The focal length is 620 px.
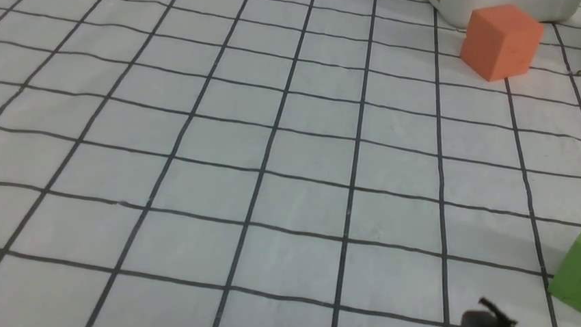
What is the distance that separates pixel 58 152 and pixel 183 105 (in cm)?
7.6

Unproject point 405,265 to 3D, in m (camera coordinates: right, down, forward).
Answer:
(0.054, 0.048, 0.284)

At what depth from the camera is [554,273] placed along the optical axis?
28.8 centimetres

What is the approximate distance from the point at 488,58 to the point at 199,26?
0.199m

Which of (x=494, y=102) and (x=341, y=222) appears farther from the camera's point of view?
(x=494, y=102)

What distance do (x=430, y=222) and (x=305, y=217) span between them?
64 mm

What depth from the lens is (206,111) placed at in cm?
36.3

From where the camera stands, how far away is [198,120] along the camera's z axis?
355 millimetres

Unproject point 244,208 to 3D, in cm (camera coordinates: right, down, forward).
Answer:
(-2.3, 2.2, 30.3)

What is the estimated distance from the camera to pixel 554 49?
466 mm

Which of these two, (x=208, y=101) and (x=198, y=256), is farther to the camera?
(x=208, y=101)

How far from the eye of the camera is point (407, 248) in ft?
0.961

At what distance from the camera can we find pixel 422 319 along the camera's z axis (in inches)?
10.28

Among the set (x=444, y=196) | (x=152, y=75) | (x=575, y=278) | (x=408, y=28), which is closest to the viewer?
(x=575, y=278)

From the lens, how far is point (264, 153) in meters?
0.338

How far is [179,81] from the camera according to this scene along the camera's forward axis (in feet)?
1.259

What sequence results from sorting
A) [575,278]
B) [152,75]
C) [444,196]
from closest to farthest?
[575,278] → [444,196] → [152,75]

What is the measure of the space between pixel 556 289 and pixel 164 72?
0.840 feet

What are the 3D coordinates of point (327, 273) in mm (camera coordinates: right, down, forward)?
(17, 50, 276)

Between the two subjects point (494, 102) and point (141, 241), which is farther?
point (494, 102)

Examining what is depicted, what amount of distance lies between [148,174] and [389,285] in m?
0.133

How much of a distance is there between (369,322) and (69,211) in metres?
0.147

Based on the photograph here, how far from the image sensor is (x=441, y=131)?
0.371m
